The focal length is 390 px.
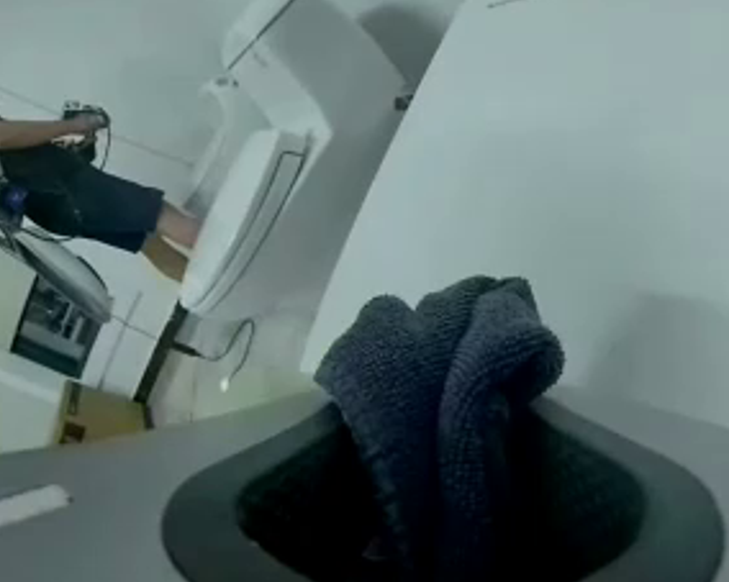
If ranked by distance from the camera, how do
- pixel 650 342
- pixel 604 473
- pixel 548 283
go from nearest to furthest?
pixel 604 473
pixel 650 342
pixel 548 283

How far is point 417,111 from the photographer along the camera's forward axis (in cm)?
32.2

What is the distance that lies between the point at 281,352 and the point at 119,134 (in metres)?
1.65

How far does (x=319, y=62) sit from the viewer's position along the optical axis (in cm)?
68.5

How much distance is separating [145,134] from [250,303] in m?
1.78

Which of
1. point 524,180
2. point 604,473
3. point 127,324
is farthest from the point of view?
point 127,324

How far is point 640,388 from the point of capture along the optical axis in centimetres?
12.6

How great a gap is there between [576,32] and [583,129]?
0.291ft

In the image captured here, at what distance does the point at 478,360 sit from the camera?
86 millimetres

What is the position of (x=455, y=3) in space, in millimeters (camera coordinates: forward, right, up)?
(660, 178, 613)

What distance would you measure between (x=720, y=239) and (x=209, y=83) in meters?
1.89

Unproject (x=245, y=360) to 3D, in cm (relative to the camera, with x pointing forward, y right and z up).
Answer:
(163.1, -48.6, -28.9)

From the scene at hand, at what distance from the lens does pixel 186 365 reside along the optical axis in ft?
7.31

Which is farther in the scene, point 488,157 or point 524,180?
point 488,157

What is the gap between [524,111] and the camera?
0.700 ft

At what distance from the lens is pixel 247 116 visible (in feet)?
5.23

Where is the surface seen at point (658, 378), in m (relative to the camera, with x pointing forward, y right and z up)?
(0.121, 0.106, -0.039)

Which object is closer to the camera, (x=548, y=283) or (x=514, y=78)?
(x=548, y=283)

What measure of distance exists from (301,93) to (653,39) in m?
0.70

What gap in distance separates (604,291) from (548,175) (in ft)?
0.25

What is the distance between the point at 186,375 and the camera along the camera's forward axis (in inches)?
84.96

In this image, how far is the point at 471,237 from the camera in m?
0.22

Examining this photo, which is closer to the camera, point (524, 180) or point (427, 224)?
point (524, 180)
